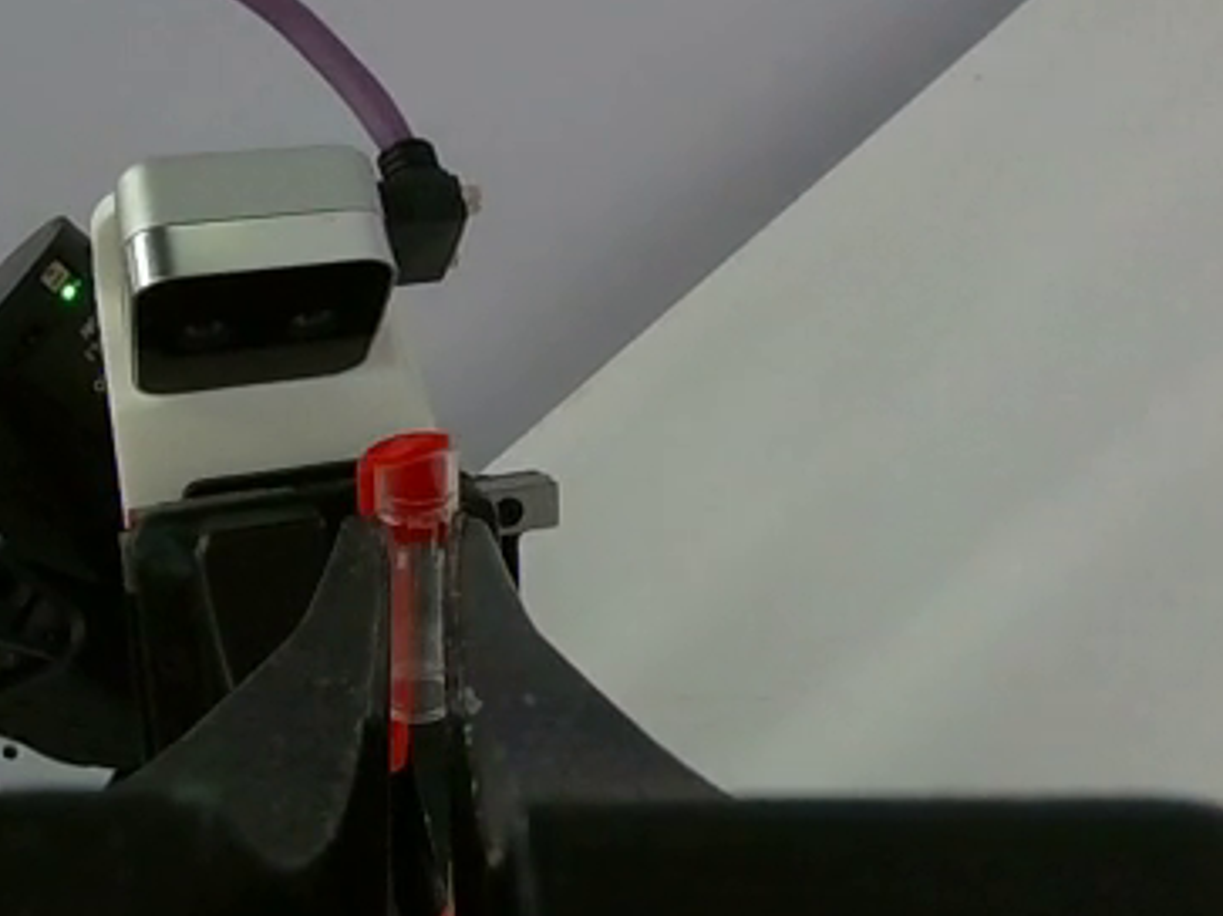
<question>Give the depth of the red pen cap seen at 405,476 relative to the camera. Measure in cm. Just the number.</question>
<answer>14.2</answer>
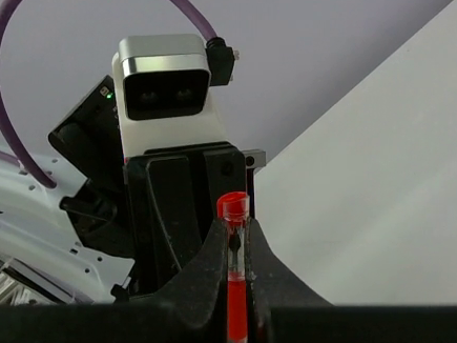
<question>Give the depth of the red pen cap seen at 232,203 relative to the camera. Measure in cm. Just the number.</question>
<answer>14.1</answer>
